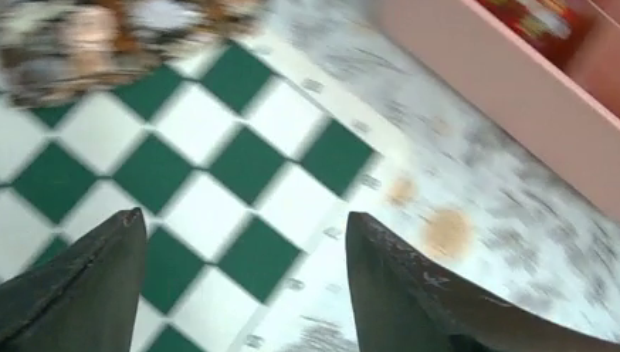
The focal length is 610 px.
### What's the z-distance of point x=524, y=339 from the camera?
7.5 centimetres

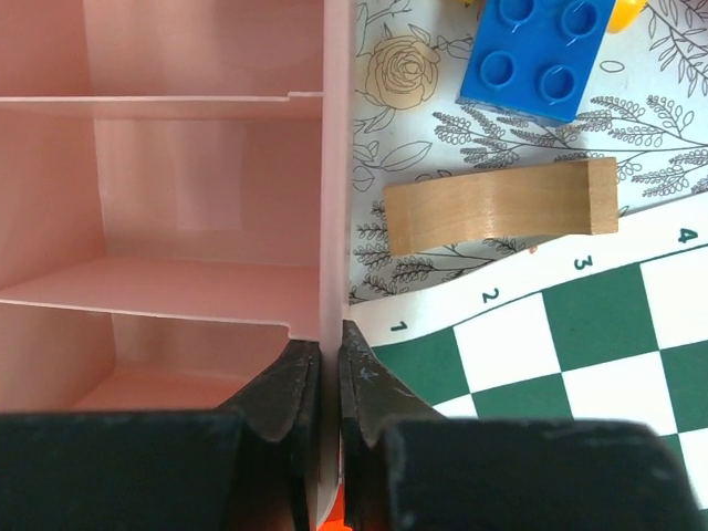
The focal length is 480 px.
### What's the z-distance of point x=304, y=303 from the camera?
15.5 centimetres

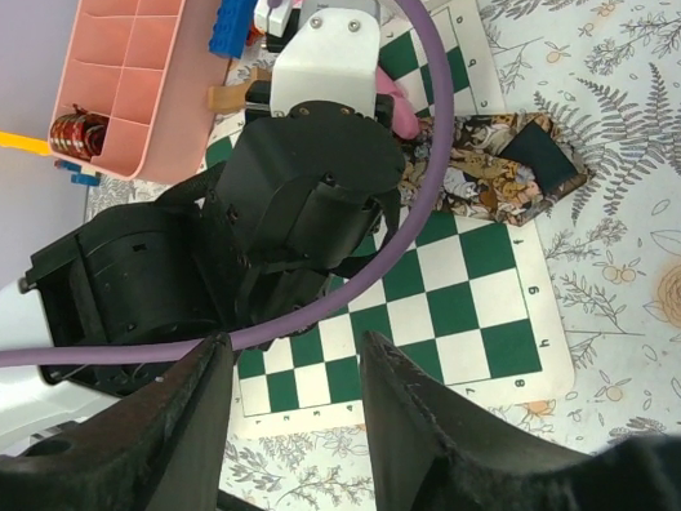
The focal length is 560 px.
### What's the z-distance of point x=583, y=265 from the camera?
38.4 centimetres

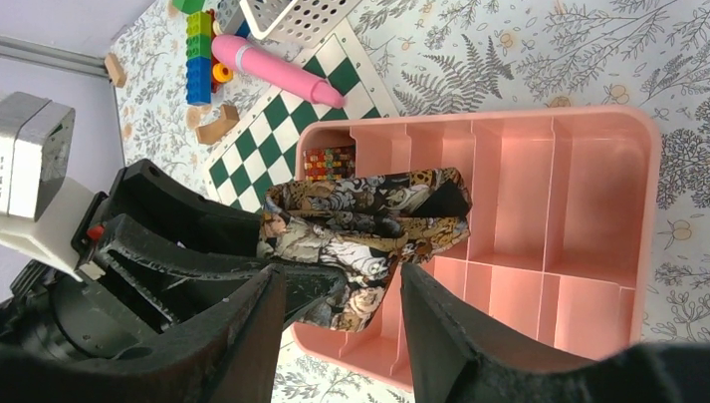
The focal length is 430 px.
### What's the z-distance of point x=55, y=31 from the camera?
80.3 centimetres

